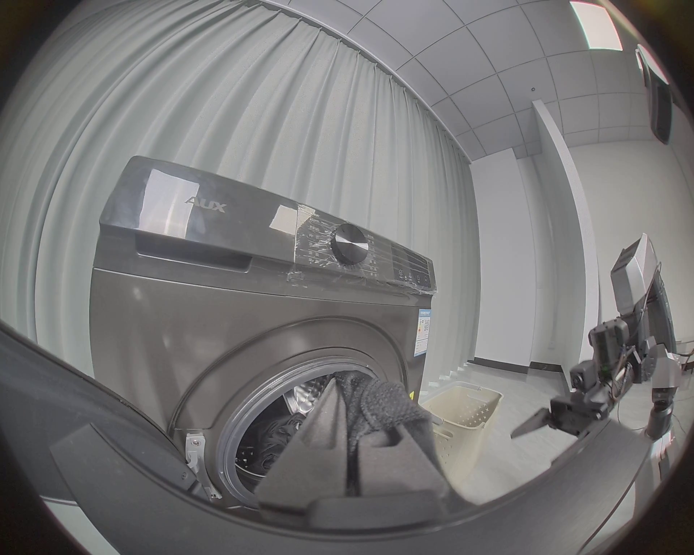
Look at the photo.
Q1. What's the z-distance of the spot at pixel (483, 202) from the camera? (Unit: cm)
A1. 213.8

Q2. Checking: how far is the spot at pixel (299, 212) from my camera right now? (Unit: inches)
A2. 9.2

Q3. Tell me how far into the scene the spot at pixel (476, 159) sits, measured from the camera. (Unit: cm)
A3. 223.5

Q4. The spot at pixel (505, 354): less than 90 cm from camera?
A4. No.

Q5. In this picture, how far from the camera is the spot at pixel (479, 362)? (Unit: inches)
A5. 74.9

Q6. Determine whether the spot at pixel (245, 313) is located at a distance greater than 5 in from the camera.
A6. Yes.

